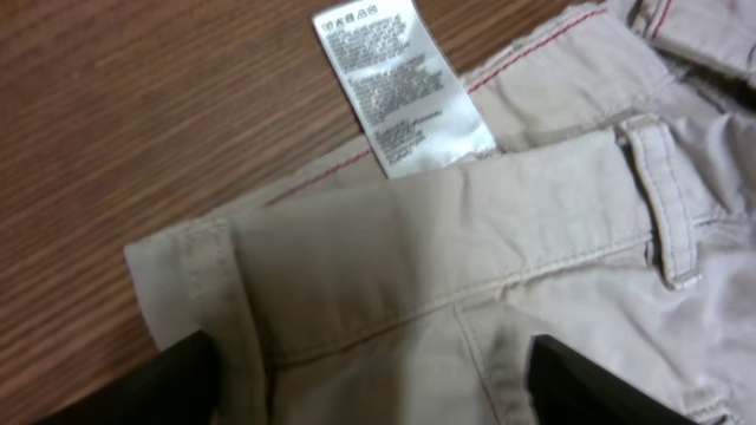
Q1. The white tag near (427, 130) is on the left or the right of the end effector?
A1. right

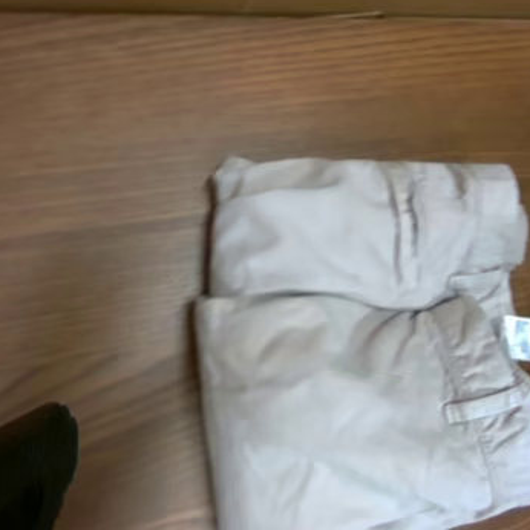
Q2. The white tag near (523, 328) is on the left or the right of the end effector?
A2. right

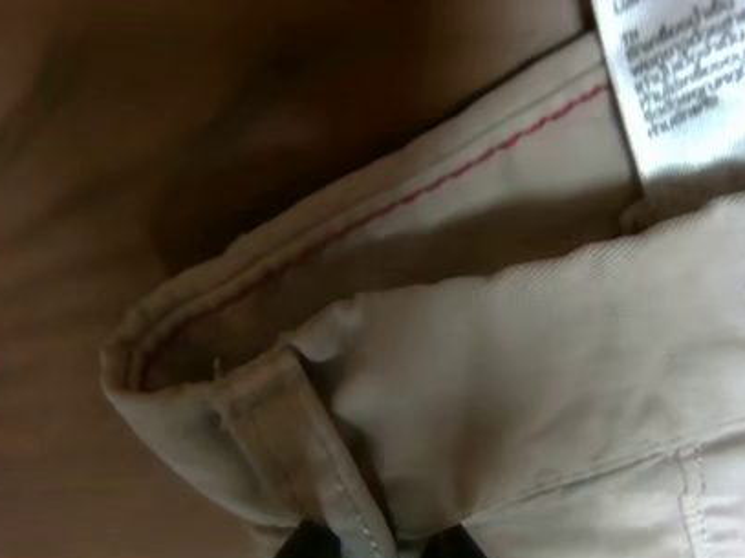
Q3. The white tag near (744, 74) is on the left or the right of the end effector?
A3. right

